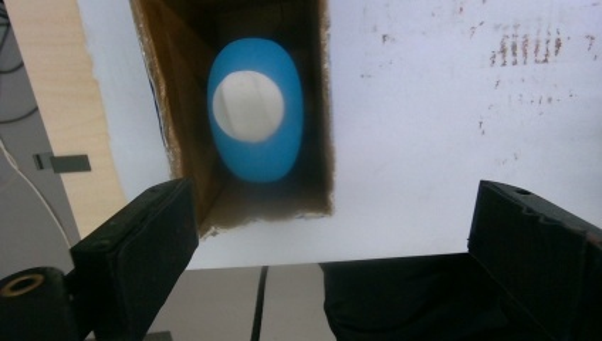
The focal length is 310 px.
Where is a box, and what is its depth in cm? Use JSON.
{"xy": [186, 29], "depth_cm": 22.2}
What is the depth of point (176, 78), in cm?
19.5
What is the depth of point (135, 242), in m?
0.066
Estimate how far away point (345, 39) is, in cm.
31.4
